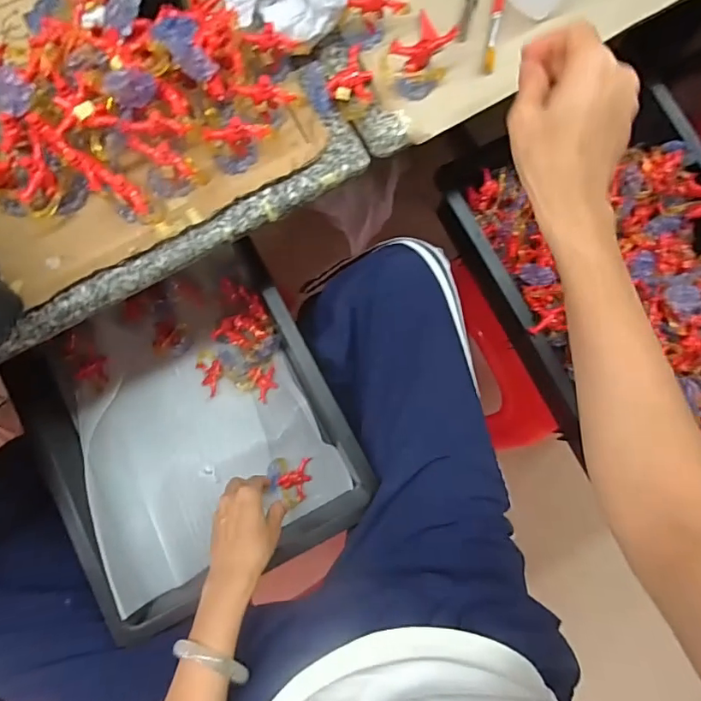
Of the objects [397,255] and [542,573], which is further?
[542,573]

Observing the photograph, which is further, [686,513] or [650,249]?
[650,249]

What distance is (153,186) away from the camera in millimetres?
385

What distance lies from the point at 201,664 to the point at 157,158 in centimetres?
39.9

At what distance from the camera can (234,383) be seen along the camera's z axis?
0.60 meters

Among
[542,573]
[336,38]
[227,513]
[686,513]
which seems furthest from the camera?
[542,573]

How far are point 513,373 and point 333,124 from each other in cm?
46.1

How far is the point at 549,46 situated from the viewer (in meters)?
0.36

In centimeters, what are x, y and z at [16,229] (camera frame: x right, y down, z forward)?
(-26.3, -9.4, 36.7)

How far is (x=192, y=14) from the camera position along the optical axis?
37.0cm

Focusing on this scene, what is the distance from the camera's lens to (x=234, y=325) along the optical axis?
587 millimetres

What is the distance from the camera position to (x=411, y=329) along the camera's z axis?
1.736 feet

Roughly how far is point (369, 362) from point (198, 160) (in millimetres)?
272

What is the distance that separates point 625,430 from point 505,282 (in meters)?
0.29

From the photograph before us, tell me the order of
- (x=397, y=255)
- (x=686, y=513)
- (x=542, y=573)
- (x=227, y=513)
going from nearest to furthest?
1. (x=686, y=513)
2. (x=227, y=513)
3. (x=397, y=255)
4. (x=542, y=573)

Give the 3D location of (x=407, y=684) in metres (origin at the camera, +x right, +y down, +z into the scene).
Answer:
(0.040, 0.245, 0.368)

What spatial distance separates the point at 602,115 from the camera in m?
0.31

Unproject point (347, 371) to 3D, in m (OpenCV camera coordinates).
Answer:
(-0.007, 0.024, 0.566)

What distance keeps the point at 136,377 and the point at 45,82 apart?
330 millimetres

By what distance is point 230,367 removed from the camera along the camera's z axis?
0.60 metres

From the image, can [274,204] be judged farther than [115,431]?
No

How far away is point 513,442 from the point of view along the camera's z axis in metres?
0.76

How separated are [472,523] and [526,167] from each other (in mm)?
334
